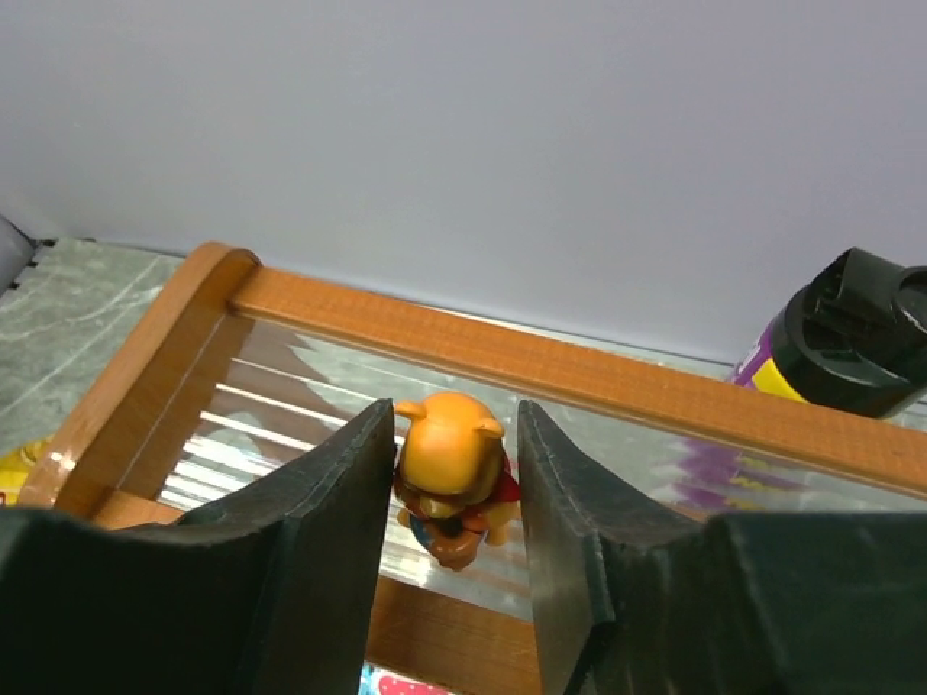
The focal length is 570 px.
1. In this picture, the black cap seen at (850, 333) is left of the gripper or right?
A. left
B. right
B
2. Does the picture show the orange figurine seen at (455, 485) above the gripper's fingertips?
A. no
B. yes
A
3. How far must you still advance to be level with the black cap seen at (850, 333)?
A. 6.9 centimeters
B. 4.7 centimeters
A
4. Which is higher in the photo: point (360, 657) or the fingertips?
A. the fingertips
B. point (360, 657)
A
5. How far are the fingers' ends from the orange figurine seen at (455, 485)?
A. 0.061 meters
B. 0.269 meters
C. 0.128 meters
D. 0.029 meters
D
